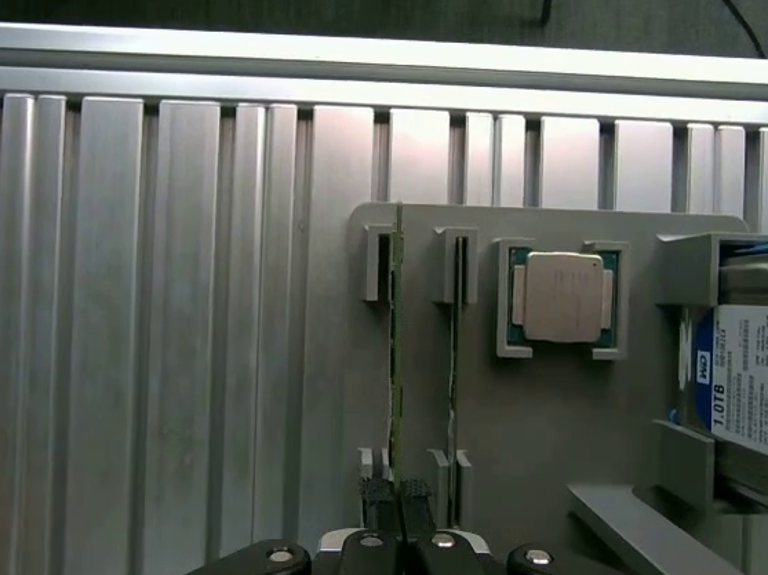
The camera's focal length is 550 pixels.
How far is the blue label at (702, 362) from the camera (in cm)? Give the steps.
Physical span ≈ 4.8 cm
Edge pixels: (701, 421), (703, 317)
Span in pixels = √((703 − 701)² + (421 − 317)²) = 104 px
Distance from the camera = focal length × physical span ÷ span in pixels = 550 × 4.8 ÷ 104 = 25.4 cm
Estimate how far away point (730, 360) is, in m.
0.234
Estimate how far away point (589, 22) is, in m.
1.157
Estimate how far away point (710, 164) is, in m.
0.288
